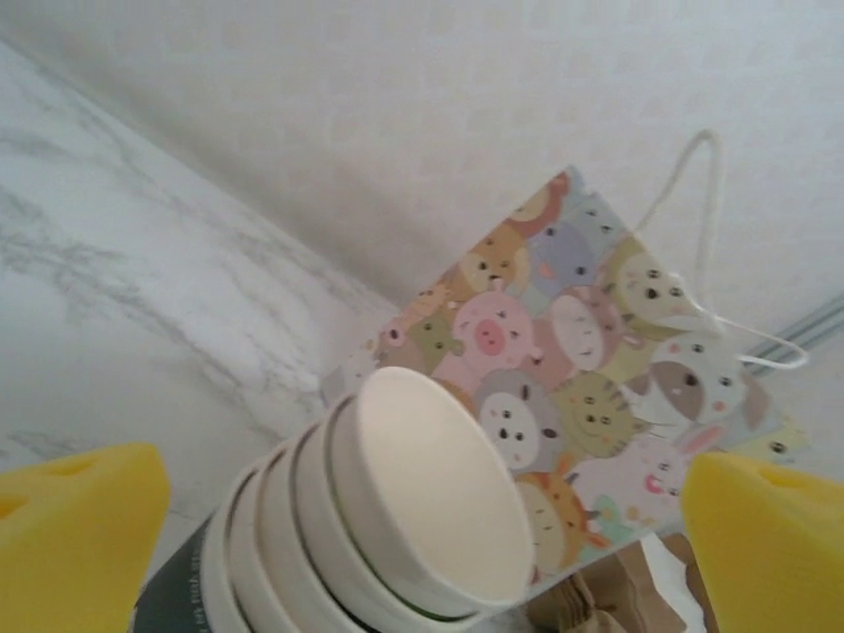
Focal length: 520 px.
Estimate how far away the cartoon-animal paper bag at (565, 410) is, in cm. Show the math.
Physical size ≈ 21.2 cm
Edge pixels: (445, 273), (665, 523)
Apparent size = sqrt((665 - 445)^2 + (523 - 273)^2) = 333 px
Distance from the camera = focal length * physical size / apparent size = 520 * 21.2 / 333 = 33.1 cm
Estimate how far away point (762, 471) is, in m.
0.08
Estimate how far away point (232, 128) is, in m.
0.52
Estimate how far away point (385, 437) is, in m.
0.17
